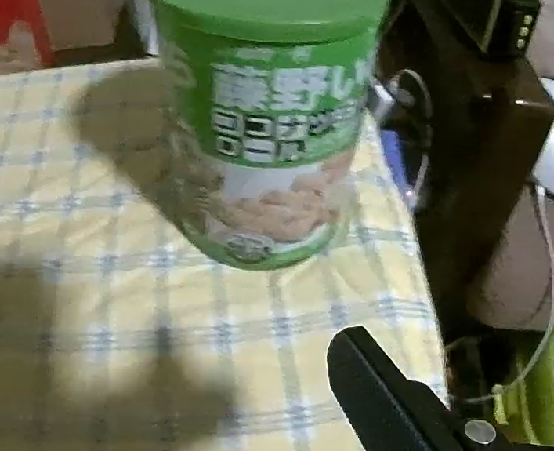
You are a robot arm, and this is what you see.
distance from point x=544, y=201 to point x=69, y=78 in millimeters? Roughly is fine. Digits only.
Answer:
553
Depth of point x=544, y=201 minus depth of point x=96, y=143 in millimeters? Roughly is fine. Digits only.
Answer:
238
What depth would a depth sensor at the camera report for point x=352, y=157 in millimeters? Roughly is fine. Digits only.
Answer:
223
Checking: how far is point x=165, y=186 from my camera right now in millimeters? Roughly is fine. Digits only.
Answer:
283
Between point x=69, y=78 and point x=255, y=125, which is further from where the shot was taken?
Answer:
point x=69, y=78
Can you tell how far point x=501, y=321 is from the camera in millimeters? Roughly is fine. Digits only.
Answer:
542
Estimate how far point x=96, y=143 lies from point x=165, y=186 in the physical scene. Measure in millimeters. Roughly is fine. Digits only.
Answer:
64
